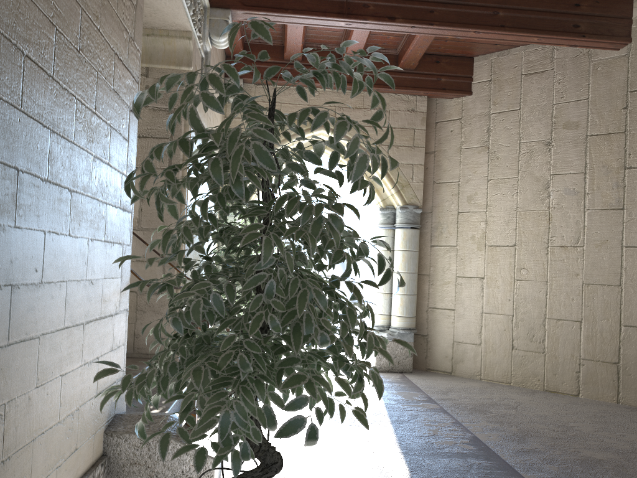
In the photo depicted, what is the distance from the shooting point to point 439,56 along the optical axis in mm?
5727

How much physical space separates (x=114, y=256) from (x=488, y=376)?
173 inches

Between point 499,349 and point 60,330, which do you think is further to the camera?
point 499,349

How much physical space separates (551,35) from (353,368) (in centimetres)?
395

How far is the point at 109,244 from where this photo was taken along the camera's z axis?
2.02 meters

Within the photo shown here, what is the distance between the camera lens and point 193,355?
1.36m

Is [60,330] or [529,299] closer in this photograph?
[60,330]

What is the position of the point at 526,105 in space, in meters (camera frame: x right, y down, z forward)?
(2.03, -1.55, 5.38)

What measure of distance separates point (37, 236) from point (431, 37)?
4.36m

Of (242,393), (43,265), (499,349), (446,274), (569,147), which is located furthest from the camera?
(446,274)

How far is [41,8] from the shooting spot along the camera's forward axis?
1.38 meters

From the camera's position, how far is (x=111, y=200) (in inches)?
79.3

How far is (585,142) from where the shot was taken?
197 inches

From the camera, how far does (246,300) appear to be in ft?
4.18

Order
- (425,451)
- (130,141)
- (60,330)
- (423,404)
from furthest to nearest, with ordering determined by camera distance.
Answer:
(423,404), (425,451), (130,141), (60,330)

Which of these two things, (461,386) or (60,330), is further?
(461,386)

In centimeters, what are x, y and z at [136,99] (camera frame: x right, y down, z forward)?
(-45, -41, 137)

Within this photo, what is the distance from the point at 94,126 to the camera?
1804 mm

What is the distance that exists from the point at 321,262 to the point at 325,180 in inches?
238

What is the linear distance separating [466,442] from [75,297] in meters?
2.62

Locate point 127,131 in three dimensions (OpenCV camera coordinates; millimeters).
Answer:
(-758, -529, 2190)

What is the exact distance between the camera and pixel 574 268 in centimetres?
504

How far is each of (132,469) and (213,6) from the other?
3354 mm
